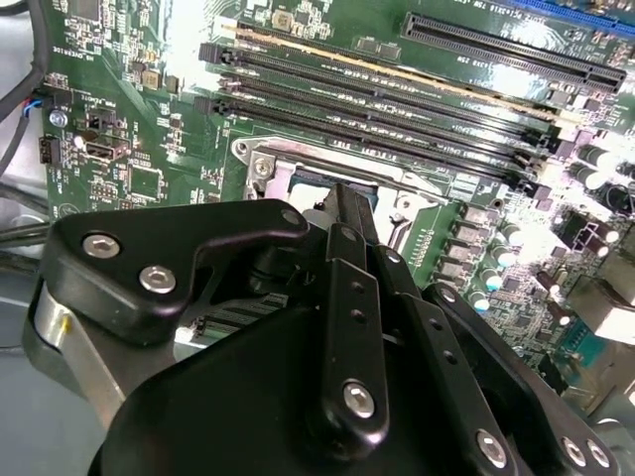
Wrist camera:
does the spot at pixel x=426, y=231 sit further than 10 cm away from the lens
(A) Yes
(B) No
Answer: A
What is the distance between the camera and the spot at pixel x=282, y=231?
(A) 30.7 cm
(B) 21.6 cm
(C) 15.2 cm
(D) 10.7 cm
Answer: D
What depth does the camera see the spot at pixel x=135, y=174 at?
(A) 7.0 cm
(B) 19.7 cm
(C) 11.7 cm
(D) 33.2 cm
Answer: B
